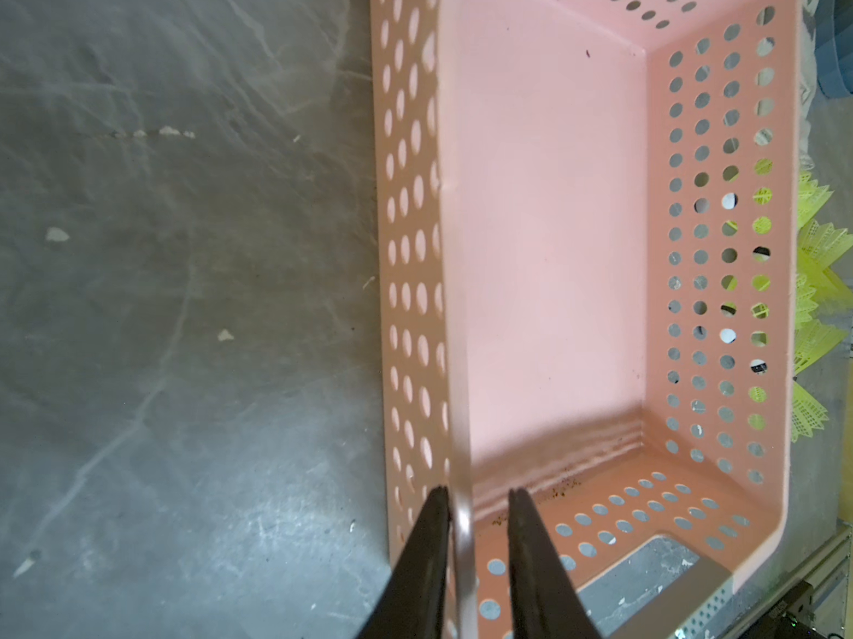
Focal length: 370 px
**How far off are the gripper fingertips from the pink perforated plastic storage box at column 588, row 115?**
about 213 millimetres

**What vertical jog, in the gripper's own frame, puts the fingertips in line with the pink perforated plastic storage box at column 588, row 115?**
up 82 millimetres

